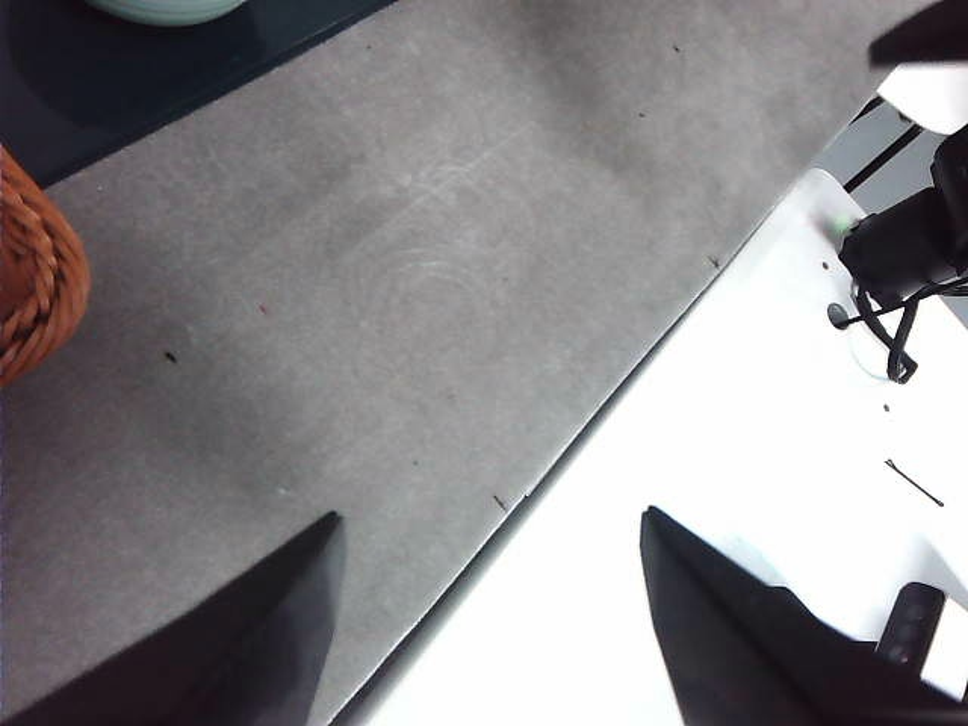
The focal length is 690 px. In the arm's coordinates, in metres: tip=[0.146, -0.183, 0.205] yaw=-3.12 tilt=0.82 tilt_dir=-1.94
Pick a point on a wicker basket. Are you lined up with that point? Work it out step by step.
Wicker basket: at (46, 276)
Spot straight below the gripper: (326, 593)
Error right in the image ≈ -0.106 m
Error up in the image ≈ 0.088 m
Image right, in the arm's axes = (cos(yaw), sin(yaw)) = (cos(-3.12), sin(-3.12)) = (-1.000, -0.022)
Image up, in the arm's axes = (-sin(yaw), cos(yaw)) = (0.022, -1.000)
Move = error right × image right + error up × image up = -0.106 × (-1.000, -0.022) + 0.088 × (0.022, -1.000) = (0.108, -0.086) m
Target = tip + move = (0.146, -0.183) + (0.108, -0.086) = (0.254, -0.269) m
Length of the move = √(0.108² + (-0.086)²) = 0.138 m
Lined up (within 0.02 m)? 0.138 ≥ 0.02, so no
